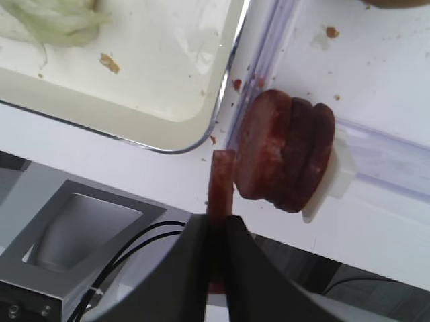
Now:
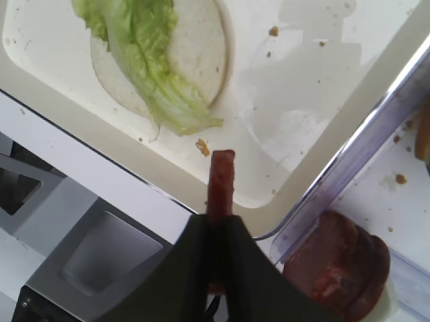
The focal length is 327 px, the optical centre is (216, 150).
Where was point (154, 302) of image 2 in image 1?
on the gripper
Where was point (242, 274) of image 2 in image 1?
on the gripper
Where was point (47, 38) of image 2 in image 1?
out of view
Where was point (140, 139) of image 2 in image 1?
[40, 76]
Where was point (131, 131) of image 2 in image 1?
[27, 69]
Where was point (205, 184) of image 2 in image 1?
[128, 107]
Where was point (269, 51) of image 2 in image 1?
out of view
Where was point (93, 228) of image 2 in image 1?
[62, 212]
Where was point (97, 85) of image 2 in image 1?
out of view
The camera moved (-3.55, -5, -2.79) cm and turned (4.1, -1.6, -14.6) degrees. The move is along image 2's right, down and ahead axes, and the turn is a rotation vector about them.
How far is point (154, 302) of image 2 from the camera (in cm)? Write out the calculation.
In image 1: it moves with the camera, so can't triangulate
Estimated depth ≈ 6.7 cm
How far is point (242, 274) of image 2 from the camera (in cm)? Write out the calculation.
In image 1: it moves with the camera, so can't triangulate
Estimated depth ≈ 8.0 cm
